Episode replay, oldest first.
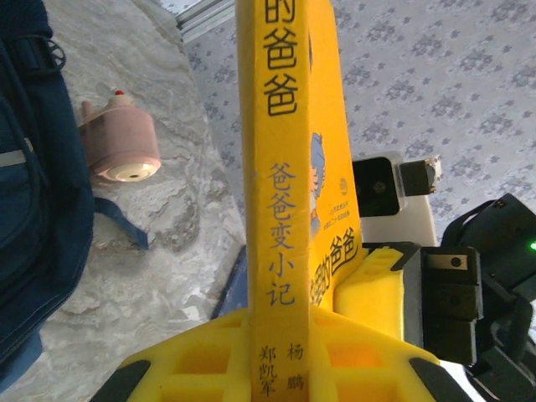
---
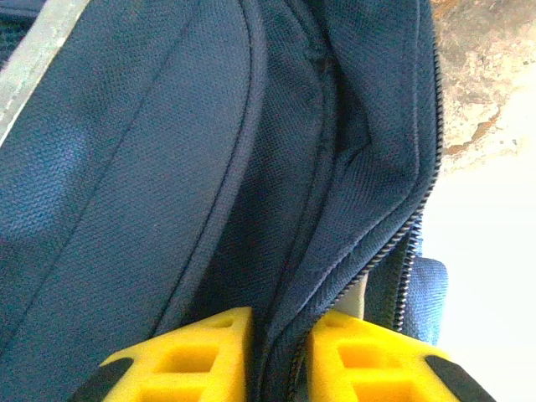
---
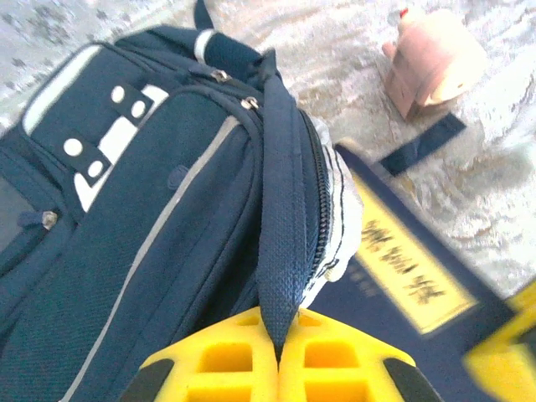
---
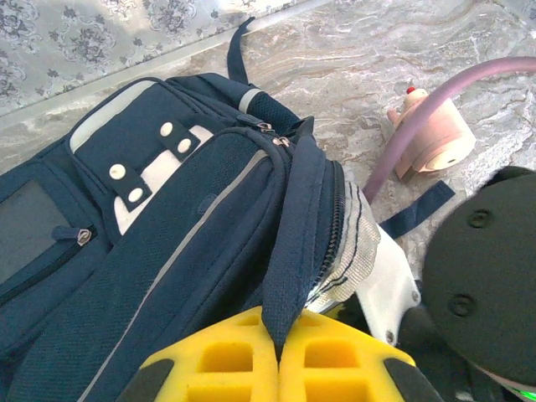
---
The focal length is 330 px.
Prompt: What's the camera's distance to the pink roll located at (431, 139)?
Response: 0.322m

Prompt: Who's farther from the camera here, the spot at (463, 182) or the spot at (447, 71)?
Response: the spot at (447, 71)

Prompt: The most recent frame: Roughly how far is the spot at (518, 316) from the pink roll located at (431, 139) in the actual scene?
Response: 0.276m

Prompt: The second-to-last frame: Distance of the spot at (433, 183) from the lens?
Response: 0.325m

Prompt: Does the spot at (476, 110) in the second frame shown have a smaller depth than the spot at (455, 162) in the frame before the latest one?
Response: yes

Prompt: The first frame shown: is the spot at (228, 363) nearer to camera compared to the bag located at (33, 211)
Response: yes

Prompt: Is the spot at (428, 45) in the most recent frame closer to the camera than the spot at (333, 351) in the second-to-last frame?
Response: no

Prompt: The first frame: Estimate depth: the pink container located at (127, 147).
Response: 0.312m

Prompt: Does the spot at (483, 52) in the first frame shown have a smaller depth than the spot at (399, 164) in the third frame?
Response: no

